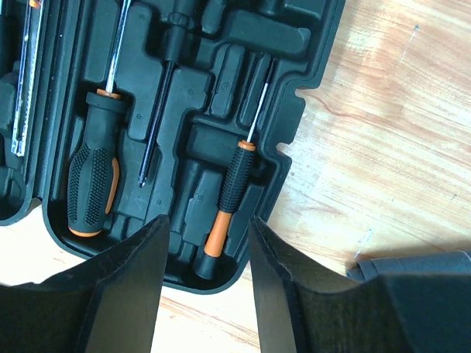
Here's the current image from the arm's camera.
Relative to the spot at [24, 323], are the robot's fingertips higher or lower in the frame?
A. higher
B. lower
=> A
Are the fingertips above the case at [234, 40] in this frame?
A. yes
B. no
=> B
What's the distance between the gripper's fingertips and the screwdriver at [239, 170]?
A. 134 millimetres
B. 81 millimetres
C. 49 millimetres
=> C
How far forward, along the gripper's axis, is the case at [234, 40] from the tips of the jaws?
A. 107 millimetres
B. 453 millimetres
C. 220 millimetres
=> A
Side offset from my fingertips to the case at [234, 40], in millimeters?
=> right 15 millimetres
